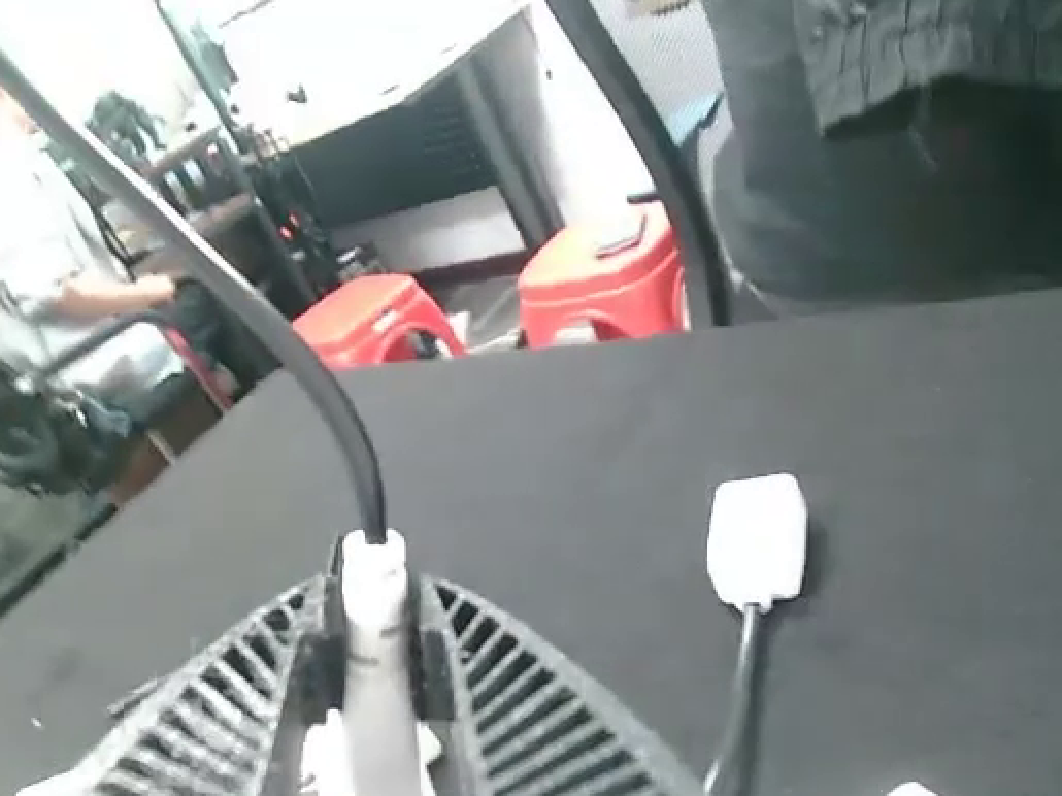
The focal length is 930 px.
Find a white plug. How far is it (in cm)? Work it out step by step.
Position in the image: (757, 514)
Endpoints: (708, 543), (805, 543)
Apparent size = 805 − 708 = 97 px
Actual size ≈ 3.3 cm
Distance = focal length × actual size ÷ apparent size = 930 × 3.3 ÷ 97 = 31.6 cm
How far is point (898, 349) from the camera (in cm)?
42.6
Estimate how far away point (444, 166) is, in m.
2.454
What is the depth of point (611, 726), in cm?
9.9
